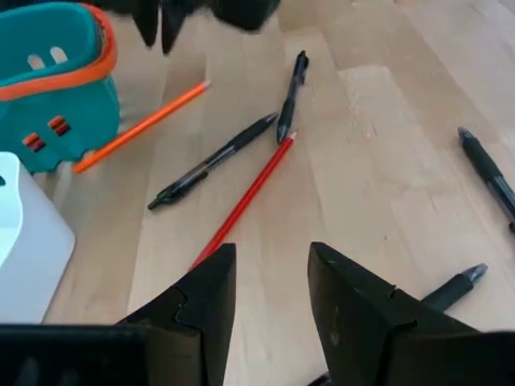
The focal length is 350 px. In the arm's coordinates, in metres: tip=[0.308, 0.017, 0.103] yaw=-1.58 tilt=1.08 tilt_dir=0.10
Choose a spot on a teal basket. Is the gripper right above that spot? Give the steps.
Teal basket: pixel (5, 85)
Spot straight below the gripper: (301, 365)
Gap right in the image ≈ -0.190 m
Gap up in the image ≈ 0.170 m
Image right, in the arm's axes = (cos(yaw), sin(yaw)) = (cos(-1.58), sin(-1.58)) = (-0.009, -1.000)
Image up, in the arm's axes = (-sin(yaw), cos(yaw)) = (1.000, -0.009)
Move = gap right × image right + gap up × image up = -0.190 × (-0.009, -1.000) + 0.170 × (1.000, -0.009) = (0.172, 0.188) m
Goal = tip + move = (0.308, 0.017) + (0.172, 0.188) = (0.480, 0.205) m
Distance to move = √(0.172² + 0.188²) = 0.255 m
Lined up (within 0.02 m)? 0.255 ≥ 0.02, so no
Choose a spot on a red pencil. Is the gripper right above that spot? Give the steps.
Red pencil: pixel (272, 165)
Spot straight below the gripper: (301, 365)
Gap right in the image ≈ -0.007 m
Gap up in the image ≈ 0.152 m
Image right, in the arm's axes = (cos(yaw), sin(yaw)) = (cos(-1.58), sin(-1.58)) = (-0.009, -1.000)
Image up, in the arm's axes = (-sin(yaw), cos(yaw)) = (1.000, -0.009)
Move = gap right × image right + gap up × image up = -0.007 × (-0.009, -1.000) + 0.152 × (1.000, -0.009) = (0.152, 0.006) m
Goal = tip + move = (0.308, 0.017) + (0.152, 0.006) = (0.460, 0.023) m
Distance to move = √(0.152² + 0.006²) = 0.152 m
Lined up (within 0.02 m)? 0.152 ≥ 0.02, so no
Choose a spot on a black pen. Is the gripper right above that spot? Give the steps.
Black pen: pixel (172, 193)
Spot straight below the gripper: (301, 365)
Gap right in the image ≈ -0.090 m
Gap up in the image ≈ 0.133 m
Image right, in the arm's axes = (cos(yaw), sin(yaw)) = (cos(-1.58), sin(-1.58)) = (-0.009, -1.000)
Image up, in the arm's axes = (-sin(yaw), cos(yaw)) = (1.000, -0.009)
Move = gap right × image right + gap up × image up = -0.090 × (-0.009, -1.000) + 0.133 × (1.000, -0.009) = (0.134, 0.089) m
Goal = tip + move = (0.308, 0.017) + (0.134, 0.089) = (0.442, 0.106) m
Distance to move = √(0.134² + 0.089²) = 0.161 m
Lined up (within 0.02 m)? 0.161 ≥ 0.02, so no
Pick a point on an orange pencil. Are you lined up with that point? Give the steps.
Orange pencil: pixel (82, 166)
Spot straight below the gripper: (301, 365)
Gap right in the image ≈ -0.188 m
Gap up in the image ≈ 0.183 m
Image right, in the arm's axes = (cos(yaw), sin(yaw)) = (cos(-1.58), sin(-1.58)) = (-0.009, -1.000)
Image up, in the arm's axes = (-sin(yaw), cos(yaw)) = (1.000, -0.009)
Move = gap right × image right + gap up × image up = -0.188 × (-0.009, -1.000) + 0.183 × (1.000, -0.009) = (0.185, 0.186) m
Goal = tip + move = (0.308, 0.017) + (0.185, 0.186) = (0.493, 0.203) m
Distance to move = √(0.185² + 0.186²) = 0.262 m
Lined up (within 0.02 m)? 0.262 ≥ 0.02, so no
